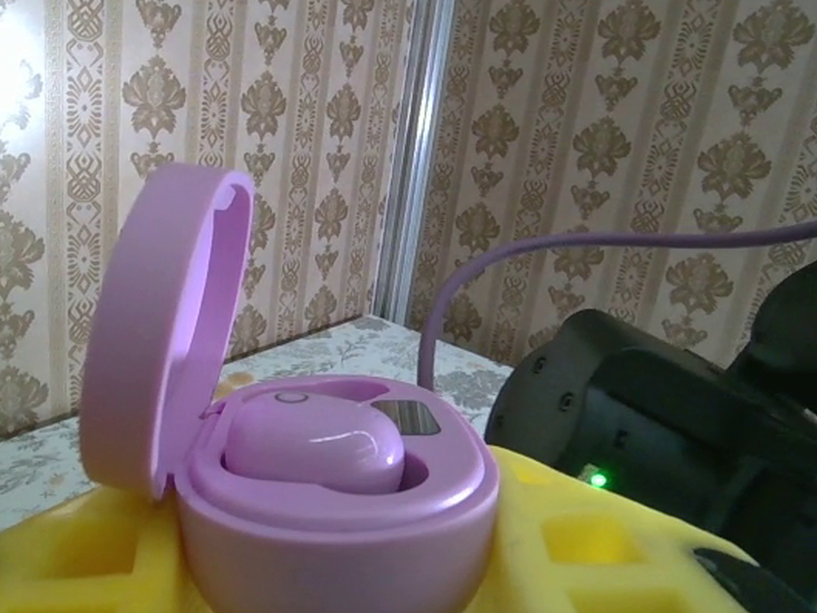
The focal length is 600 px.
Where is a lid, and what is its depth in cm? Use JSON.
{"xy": [167, 300], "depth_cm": 5.5}
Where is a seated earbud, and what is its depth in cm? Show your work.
Location: (335, 443)
Opposite edges: (229, 427), (403, 453)
Apparent span = sqrt((403 - 229)^2 + (453 - 427)^2) = 176 px
True span: about 2.1 cm
Depth = focal length * true span / apparent span = 600 * 2.1 / 176 = 7.2 cm
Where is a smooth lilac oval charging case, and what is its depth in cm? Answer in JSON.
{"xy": [288, 555], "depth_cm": 5.7}
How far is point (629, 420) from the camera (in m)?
0.184
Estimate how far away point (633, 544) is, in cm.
6.3
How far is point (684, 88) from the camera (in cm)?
66.8
